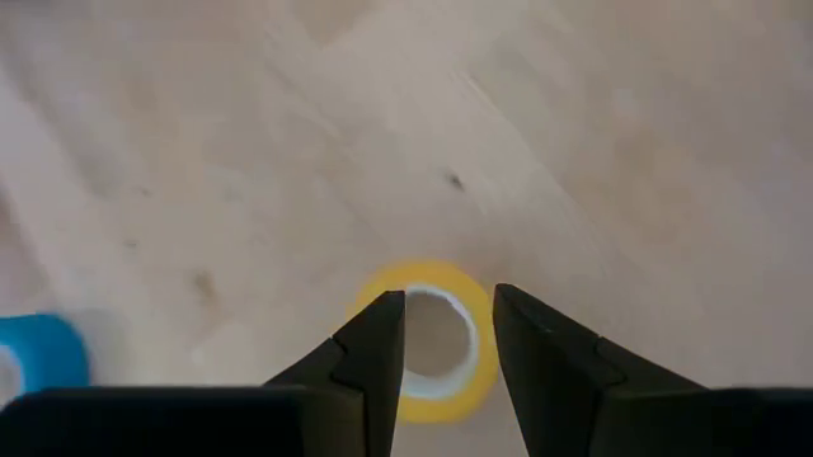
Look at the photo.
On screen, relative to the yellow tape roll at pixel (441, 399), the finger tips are higher.
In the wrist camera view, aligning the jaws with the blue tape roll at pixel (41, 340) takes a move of 186 mm to the left and 61 mm down.
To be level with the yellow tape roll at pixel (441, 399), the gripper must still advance 30 mm.
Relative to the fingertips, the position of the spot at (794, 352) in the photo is lower.
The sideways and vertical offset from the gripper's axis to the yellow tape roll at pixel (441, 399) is 2 mm to the right and 61 mm down.
